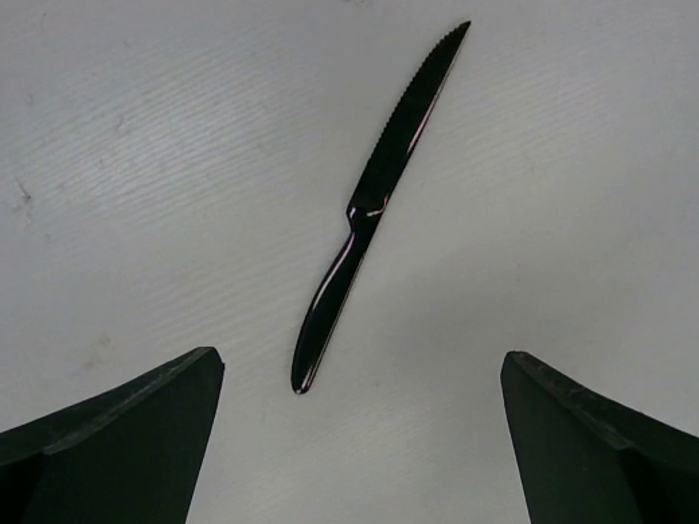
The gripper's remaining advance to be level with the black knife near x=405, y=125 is 16 cm.
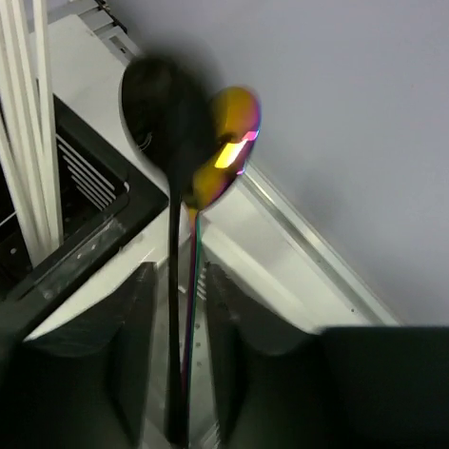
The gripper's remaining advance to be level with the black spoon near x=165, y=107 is 3 cm.
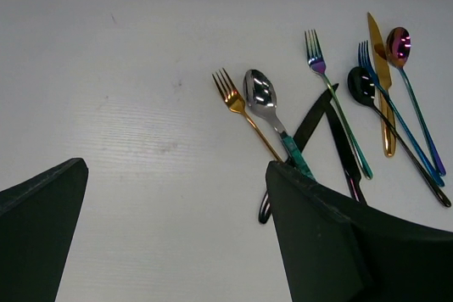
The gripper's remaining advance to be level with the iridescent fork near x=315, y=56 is 28 cm.
